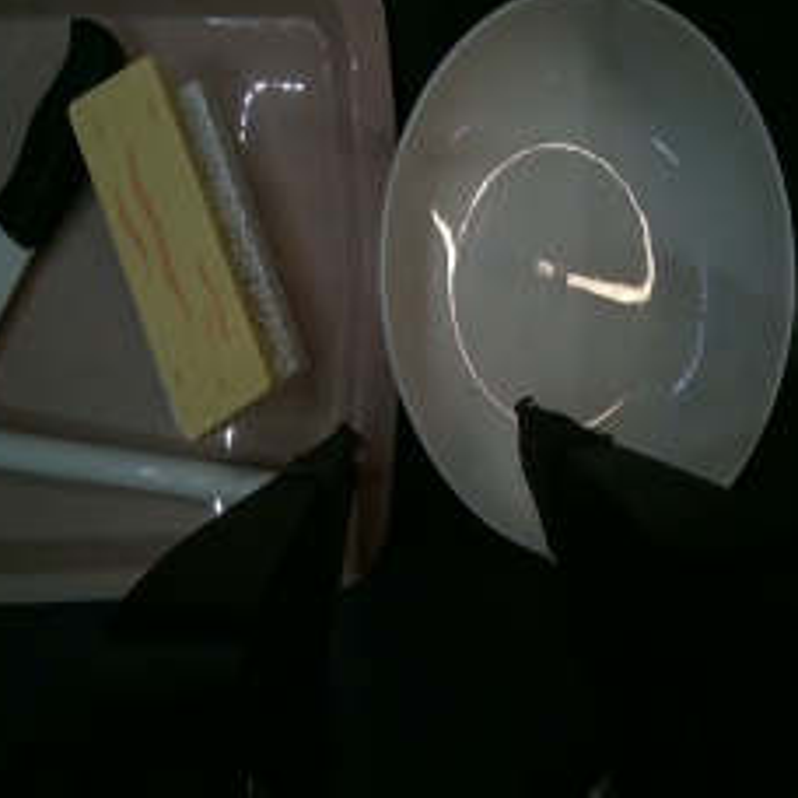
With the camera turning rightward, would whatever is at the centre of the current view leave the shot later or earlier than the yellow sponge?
Later
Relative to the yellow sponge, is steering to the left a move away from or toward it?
Toward
